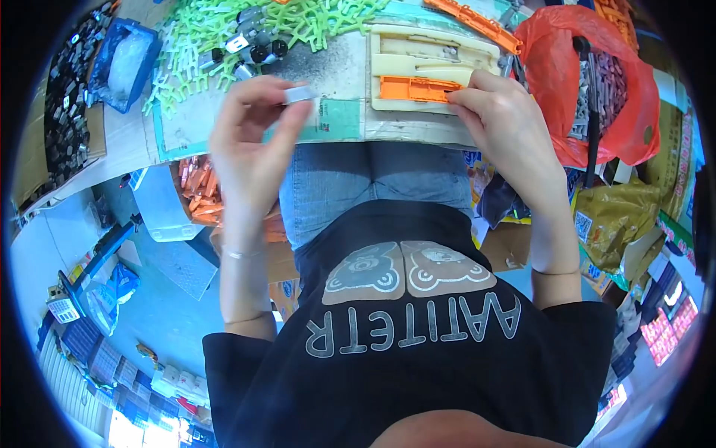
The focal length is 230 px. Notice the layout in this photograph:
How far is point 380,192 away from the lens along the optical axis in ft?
1.241

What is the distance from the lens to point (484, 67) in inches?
6.97

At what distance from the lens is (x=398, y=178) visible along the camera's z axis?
36.7 cm

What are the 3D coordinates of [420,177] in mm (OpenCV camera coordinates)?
(93, -75, 352)

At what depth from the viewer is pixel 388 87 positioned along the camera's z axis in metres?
0.189

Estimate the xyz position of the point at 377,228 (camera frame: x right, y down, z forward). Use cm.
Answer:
(2.3, 0.6, 33.9)

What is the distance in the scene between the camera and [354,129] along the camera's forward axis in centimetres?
22.6

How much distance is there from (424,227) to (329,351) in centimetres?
22.5

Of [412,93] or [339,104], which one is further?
[339,104]

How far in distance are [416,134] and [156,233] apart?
3.614ft

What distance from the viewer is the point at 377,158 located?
1.202ft

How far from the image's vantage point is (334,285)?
0.219 m

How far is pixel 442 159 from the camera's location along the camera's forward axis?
34.4cm

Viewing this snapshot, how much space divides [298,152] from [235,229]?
0.181 meters

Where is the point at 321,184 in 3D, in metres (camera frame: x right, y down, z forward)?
(-0.063, -0.061, 0.344)

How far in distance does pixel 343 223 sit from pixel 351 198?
1.91 inches

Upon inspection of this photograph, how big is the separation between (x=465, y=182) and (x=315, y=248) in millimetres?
281

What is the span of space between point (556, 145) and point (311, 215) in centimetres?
39.1

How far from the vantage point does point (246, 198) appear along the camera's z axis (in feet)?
0.522
